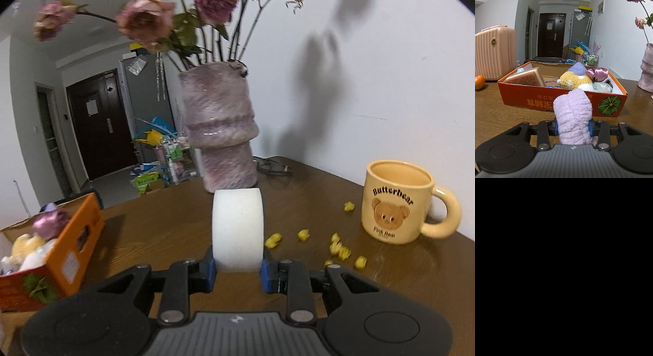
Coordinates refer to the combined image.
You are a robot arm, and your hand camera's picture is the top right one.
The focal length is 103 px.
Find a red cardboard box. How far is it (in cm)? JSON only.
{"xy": [550, 98], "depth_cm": 21.9}
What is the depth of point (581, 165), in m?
0.042
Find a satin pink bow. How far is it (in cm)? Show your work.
Pixel: (597, 73)
Endpoints: (586, 74), (608, 74)
Size in pixels = 608 − 586 = 22 px
Physical size ≈ 6.5 cm
Distance from the camera = focal length × physical size / size in pixels = 103 × 6.5 / 22 = 30.4 cm
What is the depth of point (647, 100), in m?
0.341
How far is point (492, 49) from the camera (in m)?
0.273
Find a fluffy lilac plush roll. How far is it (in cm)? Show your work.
Pixel: (573, 113)
Endpoints: (557, 122), (592, 116)
Size in pixels = √((592 − 557)² + (122 − 116)²) = 36 px
Physical size ≈ 4.0 cm
Distance from the camera = focal length × physical size / size in pixels = 103 × 4.0 / 36 = 11.4 cm
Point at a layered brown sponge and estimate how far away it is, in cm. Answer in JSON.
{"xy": [526, 78], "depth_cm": 19.7}
